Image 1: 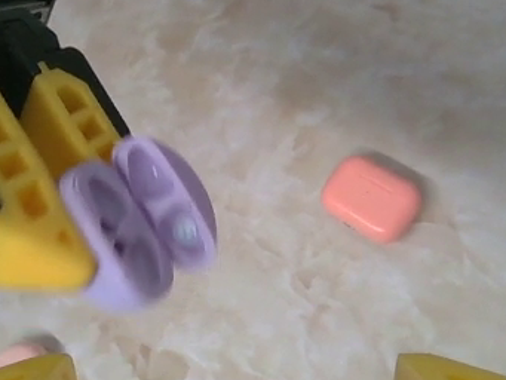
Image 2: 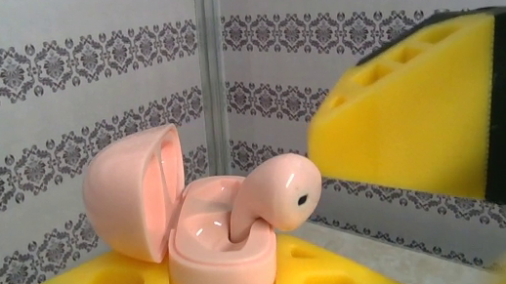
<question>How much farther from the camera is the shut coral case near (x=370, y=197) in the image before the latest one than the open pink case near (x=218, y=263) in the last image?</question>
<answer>303 millimetres</answer>
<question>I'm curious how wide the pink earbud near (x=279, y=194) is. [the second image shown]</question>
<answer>Approximately 19 millimetres</answer>
